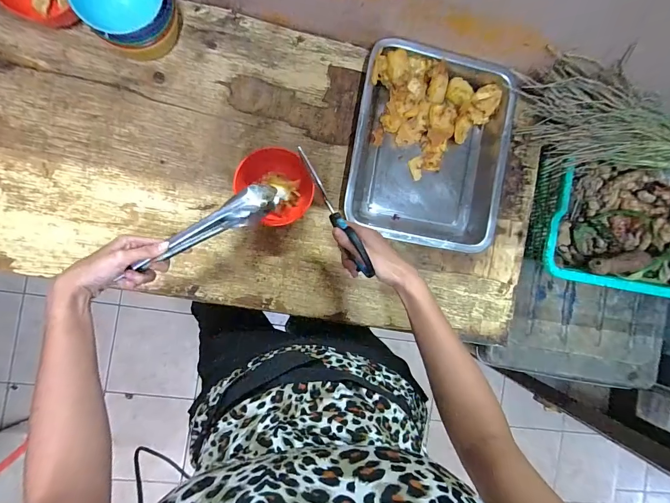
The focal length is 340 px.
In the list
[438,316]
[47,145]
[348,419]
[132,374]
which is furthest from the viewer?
[132,374]

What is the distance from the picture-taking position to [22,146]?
48.9 cm

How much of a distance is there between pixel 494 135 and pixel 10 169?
73.2cm

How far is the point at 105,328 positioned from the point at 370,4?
4.003 ft

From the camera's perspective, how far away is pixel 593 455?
4.901 feet

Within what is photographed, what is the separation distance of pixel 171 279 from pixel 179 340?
0.709 metres

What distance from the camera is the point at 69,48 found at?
49.9 cm

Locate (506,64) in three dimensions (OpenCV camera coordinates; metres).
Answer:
(0.265, -0.290, 0.535)

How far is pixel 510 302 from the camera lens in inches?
23.62

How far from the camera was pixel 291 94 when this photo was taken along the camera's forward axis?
1.791ft

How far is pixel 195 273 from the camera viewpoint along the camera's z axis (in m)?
0.521

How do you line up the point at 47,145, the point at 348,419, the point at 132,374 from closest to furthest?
the point at 348,419 → the point at 47,145 → the point at 132,374

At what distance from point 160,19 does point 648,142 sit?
2.561ft

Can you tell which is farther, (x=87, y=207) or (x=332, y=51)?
(x=332, y=51)

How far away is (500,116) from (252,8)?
0.427 meters

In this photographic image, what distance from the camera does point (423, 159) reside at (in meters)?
0.569

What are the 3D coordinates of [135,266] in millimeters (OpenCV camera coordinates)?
(-239, 18, 412)

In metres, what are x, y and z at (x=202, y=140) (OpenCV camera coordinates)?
(-0.202, -0.169, 0.527)

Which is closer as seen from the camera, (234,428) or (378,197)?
(234,428)

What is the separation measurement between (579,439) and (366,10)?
176.9cm

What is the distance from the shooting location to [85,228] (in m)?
0.504

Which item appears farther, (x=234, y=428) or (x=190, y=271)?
(x=190, y=271)

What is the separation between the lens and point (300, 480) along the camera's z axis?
21.1cm
